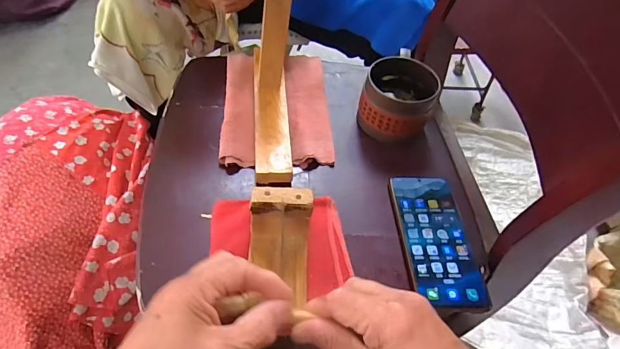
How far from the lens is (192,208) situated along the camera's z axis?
44.1 centimetres

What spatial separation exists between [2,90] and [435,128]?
1.35 meters

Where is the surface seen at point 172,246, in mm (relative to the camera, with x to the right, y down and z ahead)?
(-152, 79, 414)

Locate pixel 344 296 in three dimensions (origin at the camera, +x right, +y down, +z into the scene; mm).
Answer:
(24, 86, 273)

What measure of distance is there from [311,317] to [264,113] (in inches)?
12.41

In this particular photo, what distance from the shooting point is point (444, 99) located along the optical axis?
1.20 metres

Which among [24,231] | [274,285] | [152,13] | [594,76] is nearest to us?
[274,285]

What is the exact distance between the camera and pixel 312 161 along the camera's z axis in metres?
0.50

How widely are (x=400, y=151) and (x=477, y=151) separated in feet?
2.00

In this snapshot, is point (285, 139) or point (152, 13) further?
point (152, 13)

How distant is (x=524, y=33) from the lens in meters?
0.44

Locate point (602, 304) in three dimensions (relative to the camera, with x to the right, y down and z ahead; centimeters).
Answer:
(60.6, 27.0, 85.3)

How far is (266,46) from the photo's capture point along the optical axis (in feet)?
1.64

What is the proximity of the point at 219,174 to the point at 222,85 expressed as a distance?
0.17m

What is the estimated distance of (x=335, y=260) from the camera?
1.377 ft

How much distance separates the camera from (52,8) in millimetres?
1423

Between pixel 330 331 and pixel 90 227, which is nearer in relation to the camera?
pixel 330 331

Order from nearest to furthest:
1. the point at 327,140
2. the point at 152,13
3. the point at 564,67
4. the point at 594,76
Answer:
the point at 594,76 < the point at 564,67 < the point at 327,140 < the point at 152,13

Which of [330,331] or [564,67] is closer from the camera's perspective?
[330,331]

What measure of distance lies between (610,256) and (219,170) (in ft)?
2.85

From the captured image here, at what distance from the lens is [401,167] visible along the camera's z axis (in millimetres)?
514

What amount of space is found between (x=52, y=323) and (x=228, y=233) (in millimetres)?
404

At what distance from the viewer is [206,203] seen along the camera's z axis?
0.45 meters
